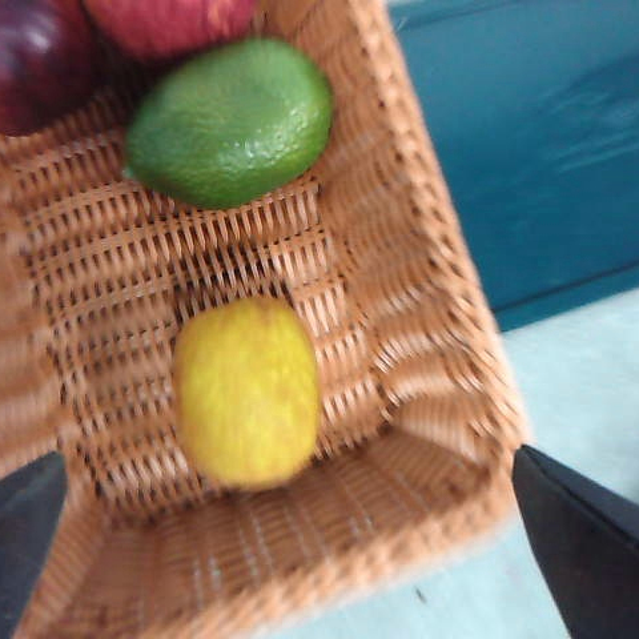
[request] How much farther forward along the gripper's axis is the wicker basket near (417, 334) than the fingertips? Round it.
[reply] 0.11 m.
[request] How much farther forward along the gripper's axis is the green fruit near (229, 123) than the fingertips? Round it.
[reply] 0.12 m.
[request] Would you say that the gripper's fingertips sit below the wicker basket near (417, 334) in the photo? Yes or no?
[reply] Yes.
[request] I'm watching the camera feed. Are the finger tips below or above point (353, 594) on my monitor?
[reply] Above.
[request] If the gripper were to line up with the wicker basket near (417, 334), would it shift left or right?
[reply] Right.
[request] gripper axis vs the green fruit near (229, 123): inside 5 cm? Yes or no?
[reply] No.
